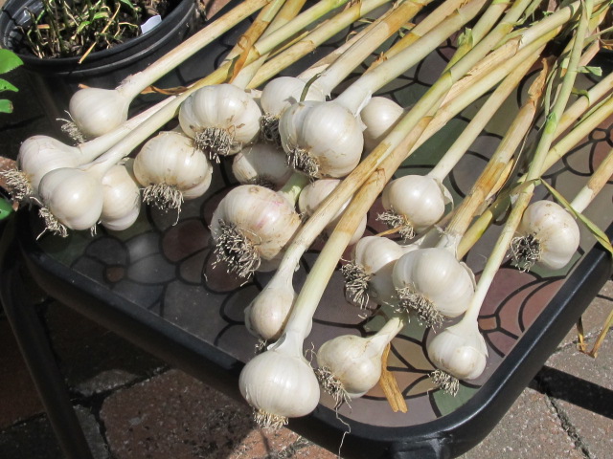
**Question:** Determine whether the garlic bulb @ (280, 383) is wider than 30 mm.
A: No
B: Yes
**Answer:** B

**Question:** How much distance separates the camera from the garlic stalk @ (442, 262)?
A: 375 mm
B: 750 mm
**Answer:** B

**Question:** How far is the garlic bulb @ (280, 383) away from the garlic stalk @ (442, 262)?
A: 628 mm
B: 1312 mm
C: 301 mm
D: 144 mm
**Answer:** D

